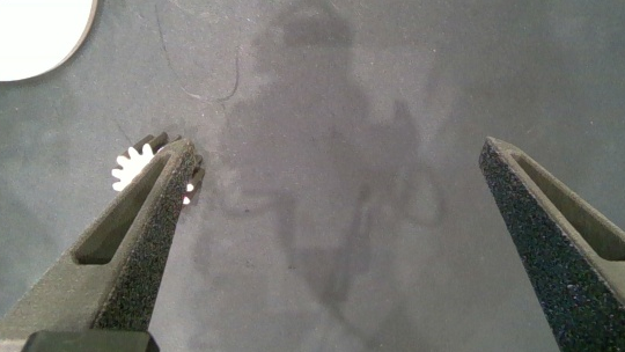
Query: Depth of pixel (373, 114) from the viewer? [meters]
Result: From where the picture was taken, pixel (373, 114) is about 0.248 meters away.
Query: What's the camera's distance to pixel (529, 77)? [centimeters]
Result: The z-distance from the camera to pixel (529, 77) is 24.2 centimeters.
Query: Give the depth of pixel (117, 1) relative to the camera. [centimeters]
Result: Measured from the camera, pixel (117, 1) is 22.0 centimeters away.
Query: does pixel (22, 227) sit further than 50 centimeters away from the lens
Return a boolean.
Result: False
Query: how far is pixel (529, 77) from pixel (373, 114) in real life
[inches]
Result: The estimated distance from pixel (529, 77) to pixel (373, 114) is 4.0 inches.
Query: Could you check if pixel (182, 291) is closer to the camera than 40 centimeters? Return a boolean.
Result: True
